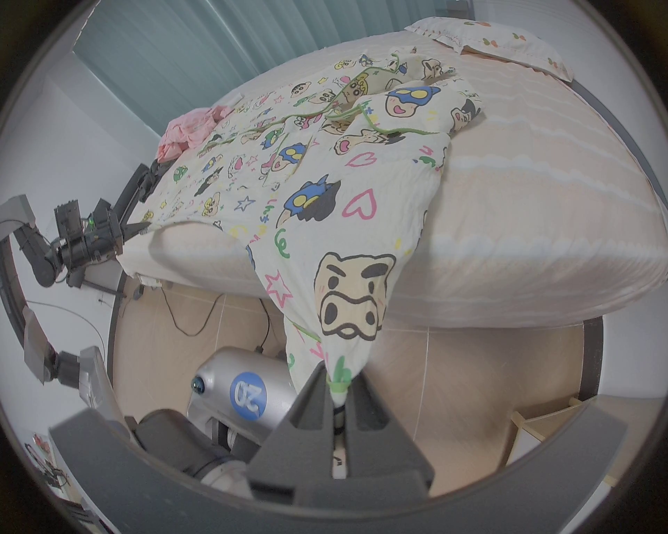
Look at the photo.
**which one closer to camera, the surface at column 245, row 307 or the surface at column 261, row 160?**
surface at column 261, row 160

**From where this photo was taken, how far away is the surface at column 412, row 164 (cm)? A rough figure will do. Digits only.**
10

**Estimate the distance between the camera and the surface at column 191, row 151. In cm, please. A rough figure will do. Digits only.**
46

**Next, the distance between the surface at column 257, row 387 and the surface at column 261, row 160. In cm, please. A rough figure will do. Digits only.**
38

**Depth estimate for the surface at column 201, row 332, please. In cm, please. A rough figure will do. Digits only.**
71

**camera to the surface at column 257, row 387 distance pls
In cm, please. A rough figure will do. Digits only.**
29

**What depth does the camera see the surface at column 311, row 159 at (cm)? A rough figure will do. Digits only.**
15

